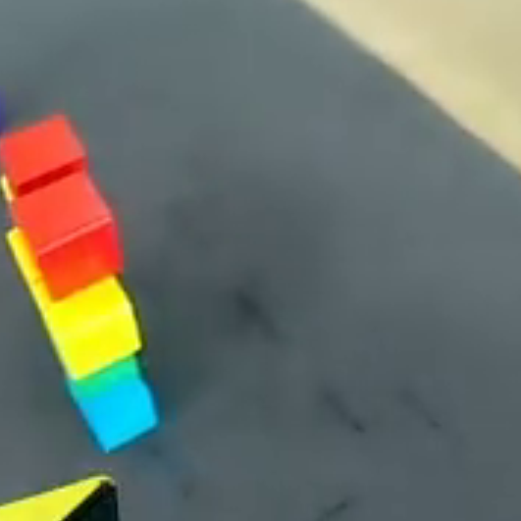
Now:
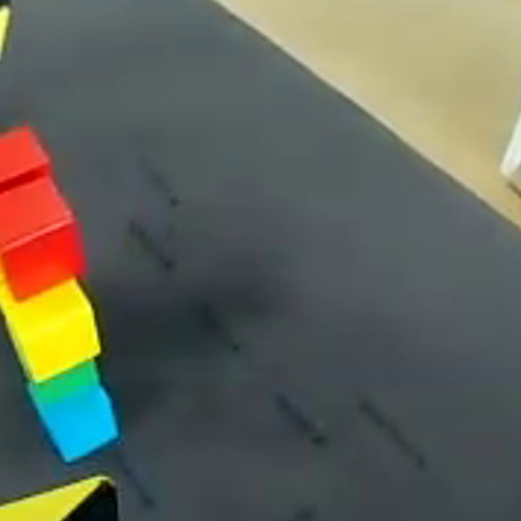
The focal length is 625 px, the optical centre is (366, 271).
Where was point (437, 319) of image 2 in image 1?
[478, 303]
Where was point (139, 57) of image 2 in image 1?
[175, 24]
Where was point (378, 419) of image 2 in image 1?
[417, 407]
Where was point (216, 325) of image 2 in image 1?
[256, 308]
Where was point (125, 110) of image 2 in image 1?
[161, 81]
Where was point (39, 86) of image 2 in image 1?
[74, 58]
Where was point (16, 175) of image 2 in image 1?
[50, 170]
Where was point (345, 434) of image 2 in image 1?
[385, 422]
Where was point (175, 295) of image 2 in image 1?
[214, 277]
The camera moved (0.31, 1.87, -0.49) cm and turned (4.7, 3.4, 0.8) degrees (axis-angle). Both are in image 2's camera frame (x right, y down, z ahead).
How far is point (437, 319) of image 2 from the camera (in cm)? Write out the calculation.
Same point in image 1: (478, 303)
Lens distortion: small
Without the rotation = (478, 303) rotated by (-4.7, -3.4, -0.8) degrees = (442, 353)
Shift in y = 353 − 319 = 34 px
Pixels from centre = 353 − 271 = 82 px
Depth = (focal length × move down − pixels from centre × move ahead) ÷ shift = (625 × 1.87 − 82 × (-0.49)) ÷ 34 = (1168.75 − (-40.18)) ÷ 34 = 1208.93 ÷ 34 = 35.6 cm
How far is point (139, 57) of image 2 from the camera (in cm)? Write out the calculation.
Same point in image 1: (175, 24)
Lens distortion: too large to triangulate
Depth by eye ≈ 50.2 cm
